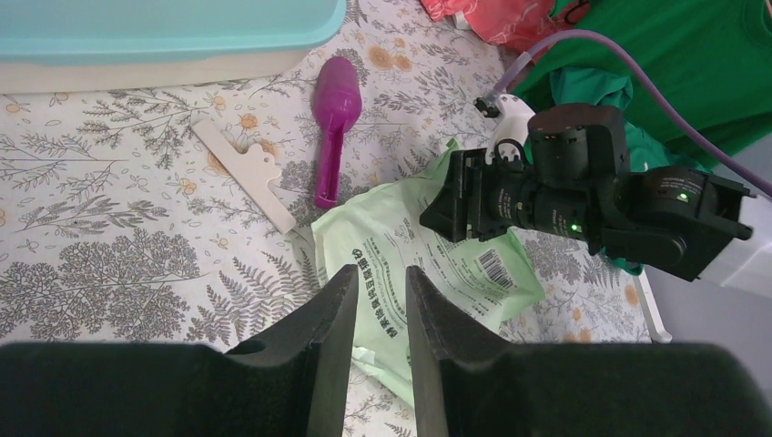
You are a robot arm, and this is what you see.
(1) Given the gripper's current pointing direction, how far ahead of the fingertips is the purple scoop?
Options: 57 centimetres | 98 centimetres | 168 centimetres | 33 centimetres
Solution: 33 centimetres
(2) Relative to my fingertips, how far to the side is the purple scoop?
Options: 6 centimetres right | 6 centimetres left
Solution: 6 centimetres left
